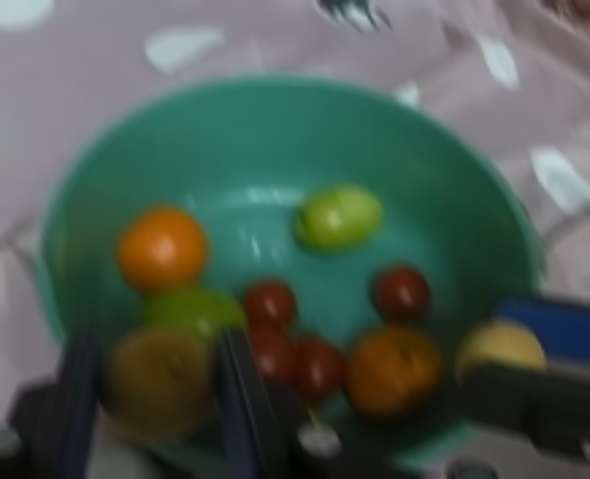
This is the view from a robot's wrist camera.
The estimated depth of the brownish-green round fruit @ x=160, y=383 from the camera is 10.4 cm.
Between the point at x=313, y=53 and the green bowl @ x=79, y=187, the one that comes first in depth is the green bowl @ x=79, y=187.
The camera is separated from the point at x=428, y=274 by 28.3 cm.
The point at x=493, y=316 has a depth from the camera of 15.2 cm.
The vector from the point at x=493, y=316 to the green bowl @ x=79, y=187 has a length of 17.2 cm.
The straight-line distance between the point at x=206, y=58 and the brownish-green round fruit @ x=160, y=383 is 32.4 cm.
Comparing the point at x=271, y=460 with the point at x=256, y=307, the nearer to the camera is the point at x=271, y=460.
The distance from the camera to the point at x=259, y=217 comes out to 29.7 cm.
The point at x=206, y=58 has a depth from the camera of 37.8 cm.
